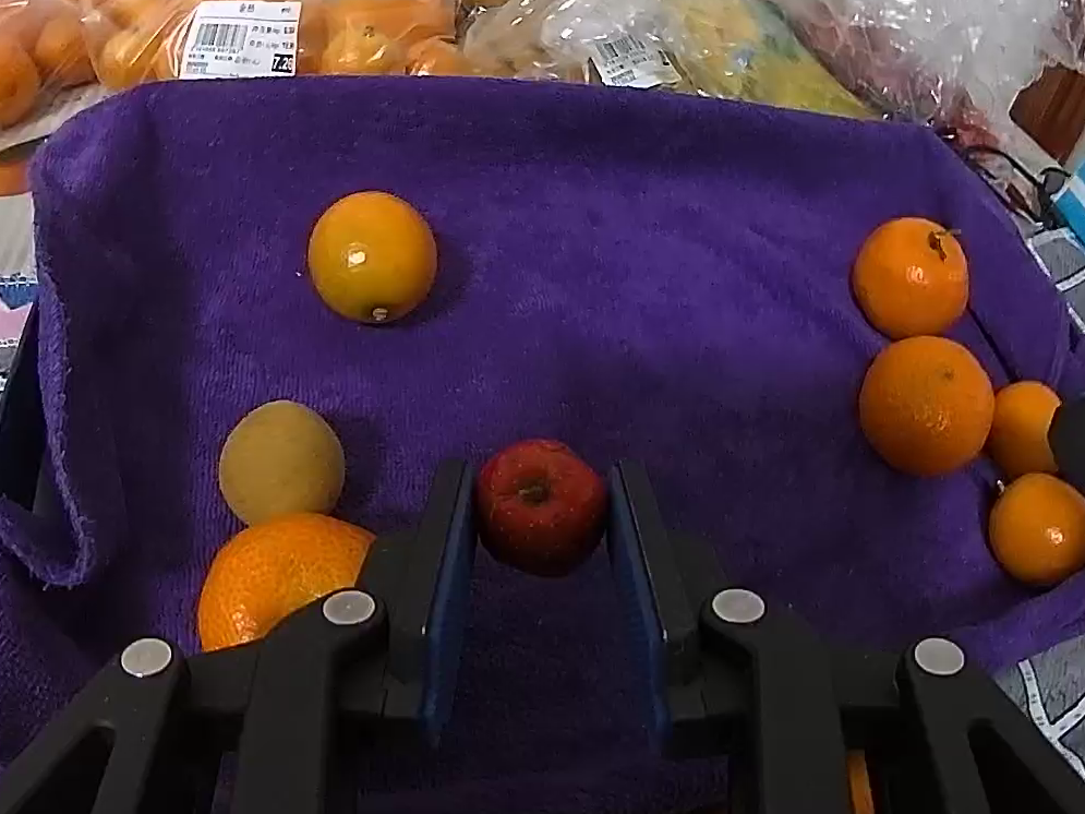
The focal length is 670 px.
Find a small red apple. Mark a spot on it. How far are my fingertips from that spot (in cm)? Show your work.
Where the fingertips would meet: at (539, 484), depth ~ 13.1 cm
Small red apple: at (541, 504), depth ~ 10.7 cm
Ahead = object depth - fingertip depth = 10.7 - 13.1 = -2.4 cm
Right of the fingertips ~ 0.0 cm
Down from the fingertips ~ -0.3 cm
Distance = sqrt(ahead**2 + right**2 + down**2) = sqrt((-2.4)**2 + 0.0**2 + (-0.3)**2) = 2.4 cm
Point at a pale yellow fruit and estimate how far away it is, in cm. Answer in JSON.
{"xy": [281, 464], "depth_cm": 12.0}
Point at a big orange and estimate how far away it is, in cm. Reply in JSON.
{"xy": [274, 578], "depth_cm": 9.7}
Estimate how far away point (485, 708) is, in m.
0.115
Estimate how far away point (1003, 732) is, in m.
0.050
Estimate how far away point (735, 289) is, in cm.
21.4
